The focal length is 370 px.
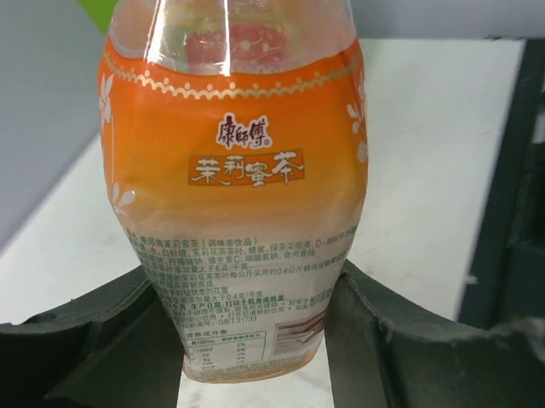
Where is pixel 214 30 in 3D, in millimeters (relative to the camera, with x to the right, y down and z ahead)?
(-11, -31, 66)

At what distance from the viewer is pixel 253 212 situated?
76mm

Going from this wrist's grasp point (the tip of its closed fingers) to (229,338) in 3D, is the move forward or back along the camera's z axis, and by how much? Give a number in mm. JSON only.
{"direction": "back", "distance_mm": 45}

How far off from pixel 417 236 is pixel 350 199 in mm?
389

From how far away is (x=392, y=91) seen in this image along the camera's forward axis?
57.9 cm

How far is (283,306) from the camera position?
0.10 metres

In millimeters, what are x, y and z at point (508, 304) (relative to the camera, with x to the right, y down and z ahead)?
(238, 102, 370)

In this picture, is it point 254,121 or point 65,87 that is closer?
point 254,121

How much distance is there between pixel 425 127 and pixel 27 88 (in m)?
0.65

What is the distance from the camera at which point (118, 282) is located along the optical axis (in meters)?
0.10

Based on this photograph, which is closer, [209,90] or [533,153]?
[209,90]

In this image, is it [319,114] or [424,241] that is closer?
[319,114]

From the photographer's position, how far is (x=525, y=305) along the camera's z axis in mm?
365

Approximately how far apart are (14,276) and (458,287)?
653mm

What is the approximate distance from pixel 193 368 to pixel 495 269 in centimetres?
38.6

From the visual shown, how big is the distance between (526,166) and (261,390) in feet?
1.34

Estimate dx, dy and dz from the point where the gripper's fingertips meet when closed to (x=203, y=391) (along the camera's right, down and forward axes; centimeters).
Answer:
(-7.0, 19.1, 25.7)

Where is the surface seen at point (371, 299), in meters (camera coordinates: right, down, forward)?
(0.024, 0.023, 0.088)

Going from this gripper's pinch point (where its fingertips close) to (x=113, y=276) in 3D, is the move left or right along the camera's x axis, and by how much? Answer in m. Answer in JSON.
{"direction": "left", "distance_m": 0.225}

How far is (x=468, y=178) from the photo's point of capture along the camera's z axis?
1.509ft

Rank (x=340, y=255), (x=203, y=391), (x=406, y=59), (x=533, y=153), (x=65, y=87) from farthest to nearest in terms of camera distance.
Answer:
(x=65, y=87), (x=406, y=59), (x=533, y=153), (x=203, y=391), (x=340, y=255)

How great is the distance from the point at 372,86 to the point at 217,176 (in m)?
0.58

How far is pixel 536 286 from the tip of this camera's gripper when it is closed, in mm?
359

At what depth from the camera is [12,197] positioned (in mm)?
639

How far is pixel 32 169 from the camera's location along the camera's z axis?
2.161ft

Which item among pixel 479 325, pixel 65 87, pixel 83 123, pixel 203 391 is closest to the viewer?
pixel 479 325

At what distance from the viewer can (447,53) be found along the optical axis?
59.3cm
